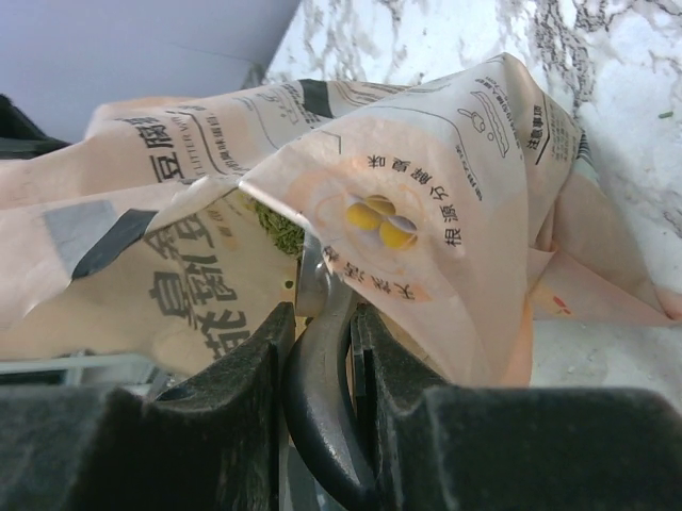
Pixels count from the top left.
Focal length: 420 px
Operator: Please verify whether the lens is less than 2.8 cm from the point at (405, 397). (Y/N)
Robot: N.
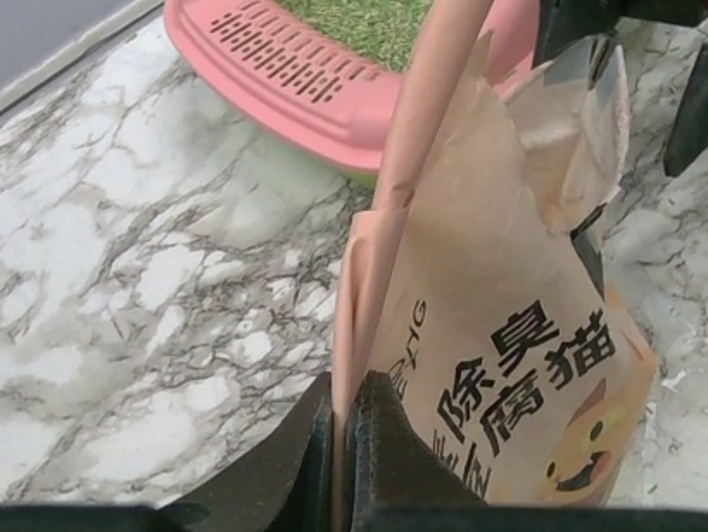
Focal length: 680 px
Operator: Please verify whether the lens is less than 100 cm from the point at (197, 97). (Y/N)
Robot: Y.
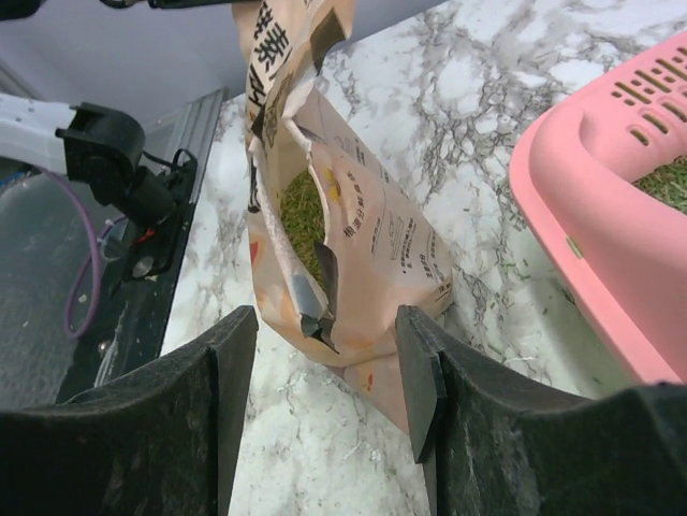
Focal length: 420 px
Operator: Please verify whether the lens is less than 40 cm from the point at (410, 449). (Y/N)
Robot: Y.
